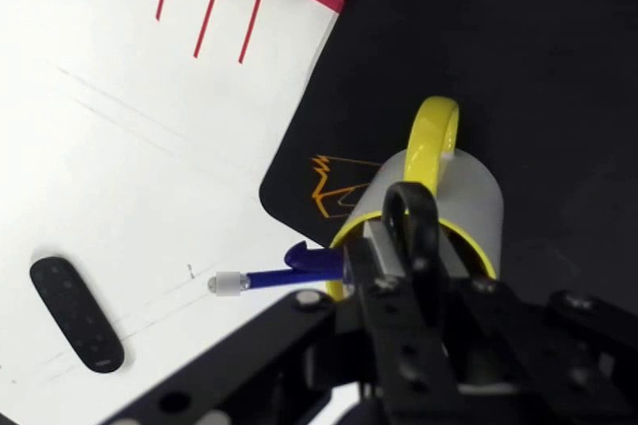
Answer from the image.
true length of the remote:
117 millimeters.
